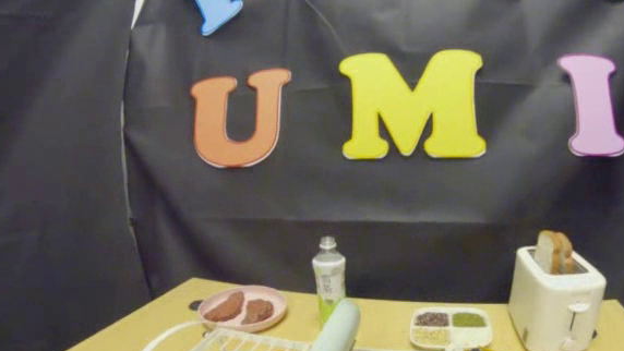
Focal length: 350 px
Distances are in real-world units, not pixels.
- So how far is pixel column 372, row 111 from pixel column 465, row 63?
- roughly 284 millimeters
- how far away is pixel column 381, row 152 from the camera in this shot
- The depth is 891 millimeters.
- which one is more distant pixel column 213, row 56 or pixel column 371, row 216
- Pixel column 213, row 56 is farther.
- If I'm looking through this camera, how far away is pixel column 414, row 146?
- I'd estimate 859 millimeters.
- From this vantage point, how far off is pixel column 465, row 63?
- I'd say 799 millimeters.
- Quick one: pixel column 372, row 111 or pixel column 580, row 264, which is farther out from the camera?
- Probably pixel column 372, row 111.
